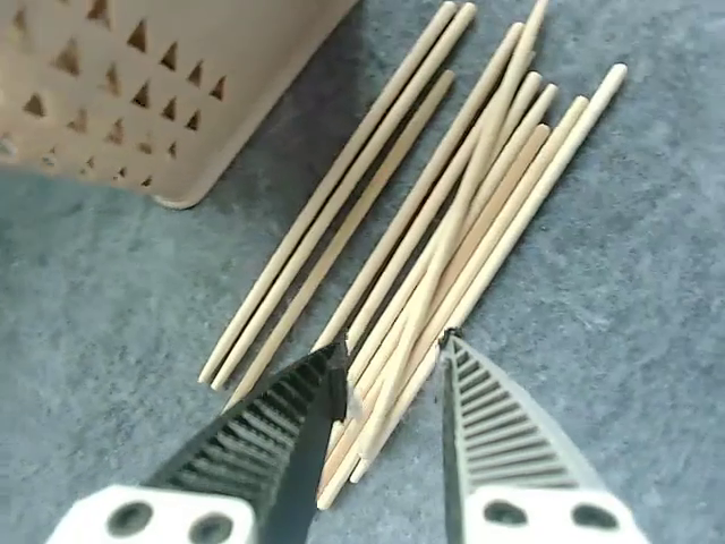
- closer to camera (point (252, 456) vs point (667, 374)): Point (252, 456)
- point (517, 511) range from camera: 0.073 m
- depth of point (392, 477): 0.213 m
